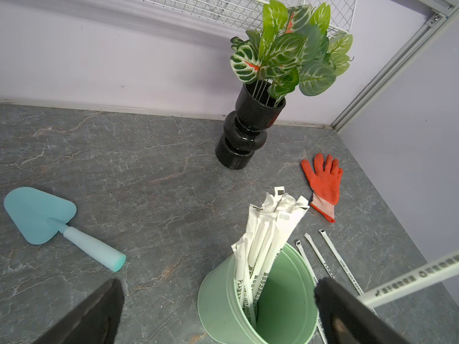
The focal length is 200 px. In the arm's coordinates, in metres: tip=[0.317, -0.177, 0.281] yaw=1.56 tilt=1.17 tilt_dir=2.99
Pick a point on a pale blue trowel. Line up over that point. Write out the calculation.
Pale blue trowel: at (41, 213)
Where the gripper would land: (158, 328)
Gap right in the picture ≈ -0.205 m
Gap up in the picture ≈ 0.134 m
Picture right, in the arm's axes = (cos(yaw), sin(yaw)) = (cos(1.56), sin(1.56)) = (0.011, 1.000)
Picture up, in the arm's axes = (-sin(yaw), cos(yaw)) = (-1.000, 0.011)
Move = gap right * picture right + gap up * picture up = -0.205 * (0.011, 1.000) + 0.134 * (-1.000, 0.011) = (-0.136, -0.204) m
New position = tip + move = (0.317, -0.177) + (-0.136, -0.204) = (0.181, -0.381) m
Length of the move = sqrt((-0.136)^2 + (-0.204)^2) = 0.245 m
Lined up to begin with (within 0.02 m)? 0.245 >= 0.02, so no
